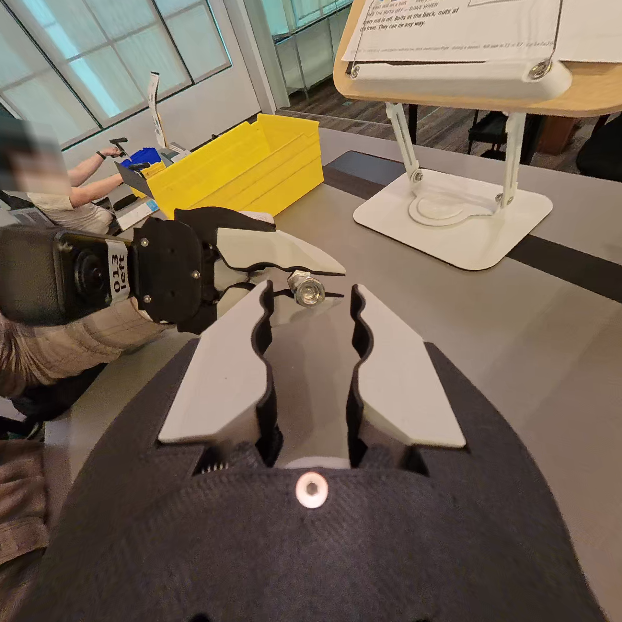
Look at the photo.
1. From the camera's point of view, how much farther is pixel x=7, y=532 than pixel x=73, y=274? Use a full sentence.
The extra depth of pixel x=7, y=532 over pixel x=73, y=274 is 97mm.
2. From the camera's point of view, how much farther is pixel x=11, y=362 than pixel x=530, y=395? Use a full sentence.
The extra depth of pixel x=11, y=362 over pixel x=530, y=395 is 77mm.
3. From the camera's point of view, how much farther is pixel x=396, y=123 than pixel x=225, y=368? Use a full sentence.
The extra depth of pixel x=396, y=123 over pixel x=225, y=368 is 261mm.
